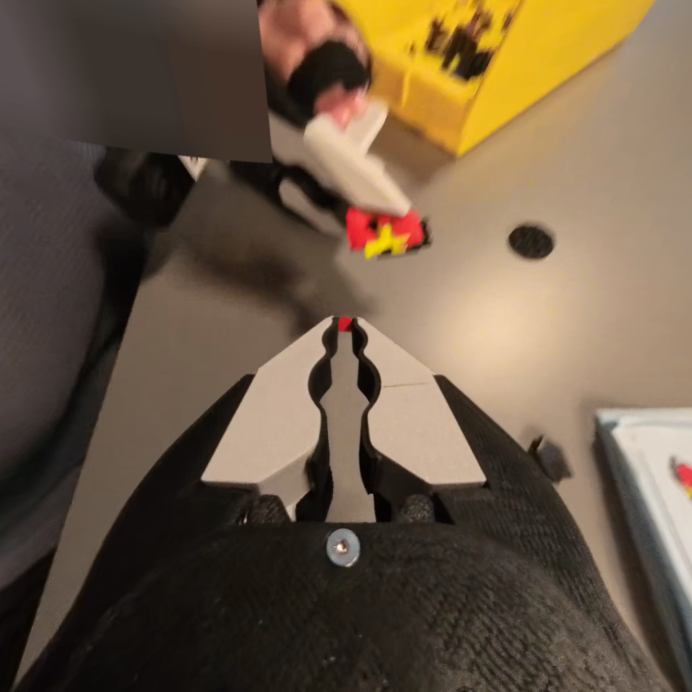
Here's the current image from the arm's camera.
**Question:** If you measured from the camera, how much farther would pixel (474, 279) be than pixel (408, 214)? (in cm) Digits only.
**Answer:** 5.9

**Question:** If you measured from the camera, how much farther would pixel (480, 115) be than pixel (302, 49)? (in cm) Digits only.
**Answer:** 7.2

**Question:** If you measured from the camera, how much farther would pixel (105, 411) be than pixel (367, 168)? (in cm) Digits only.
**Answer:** 4.3

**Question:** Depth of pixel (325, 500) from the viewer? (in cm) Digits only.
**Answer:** 16.4

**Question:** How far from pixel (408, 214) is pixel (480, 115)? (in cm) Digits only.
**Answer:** 14.4

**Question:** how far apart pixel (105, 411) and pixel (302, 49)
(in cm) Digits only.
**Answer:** 23.9

